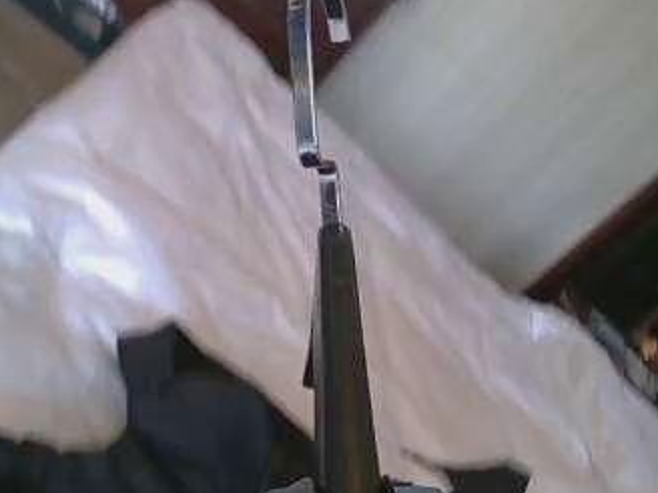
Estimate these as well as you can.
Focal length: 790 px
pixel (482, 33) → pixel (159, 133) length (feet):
9.5
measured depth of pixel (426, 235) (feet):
5.7
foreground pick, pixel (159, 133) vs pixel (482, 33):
pixel (159, 133)
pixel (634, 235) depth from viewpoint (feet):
12.9
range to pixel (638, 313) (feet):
13.0
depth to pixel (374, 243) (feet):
4.5
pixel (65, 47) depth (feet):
9.0
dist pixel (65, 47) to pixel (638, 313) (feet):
9.6
